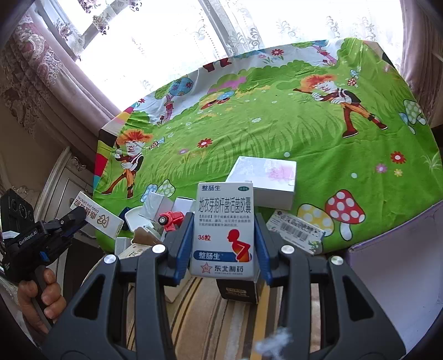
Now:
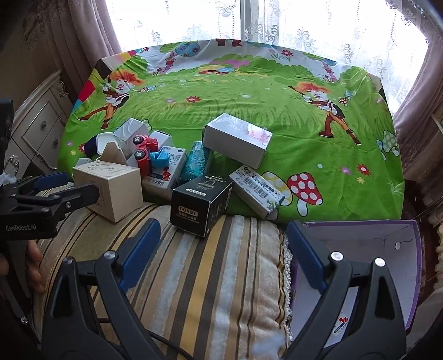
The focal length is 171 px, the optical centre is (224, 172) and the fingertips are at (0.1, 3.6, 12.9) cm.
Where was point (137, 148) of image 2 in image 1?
[166, 230]
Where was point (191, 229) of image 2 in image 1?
[242, 300]
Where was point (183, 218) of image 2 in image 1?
[233, 295]
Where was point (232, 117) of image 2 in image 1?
[249, 158]
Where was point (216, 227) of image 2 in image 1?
[264, 292]
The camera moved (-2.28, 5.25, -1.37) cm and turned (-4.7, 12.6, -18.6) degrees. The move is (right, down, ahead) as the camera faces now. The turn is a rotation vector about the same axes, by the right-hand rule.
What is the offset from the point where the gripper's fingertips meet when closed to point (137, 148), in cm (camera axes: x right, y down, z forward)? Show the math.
Match in image 1: (166, 230)
Lens distortion: too large to triangulate
Estimated depth ≈ 19.6 cm
Right of the camera ≈ -11.1 cm
Down from the camera ≈ -3.0 cm
Offset = (right, down, depth) − fingertips = (-11.1, -3.0, 19.6) − (0.1, 3.6, 12.9) = (-11.2, -6.6, 6.7) cm
Is that point where the fingertips would close? no
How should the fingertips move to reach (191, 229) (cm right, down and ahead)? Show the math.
Match in image 1: (242, 300)
Lens distortion: too large to triangulate
Estimated depth ≈ 15.2 cm
Right of the camera ≈ -3.1 cm
Down from the camera ≈ 5.4 cm
Offset = (right, down, depth) − fingertips = (-3.1, 5.4, 15.2) − (0.1, 3.6, 12.9) = (-3.2, 1.8, 2.3) cm
Is that point where the fingertips would close? no
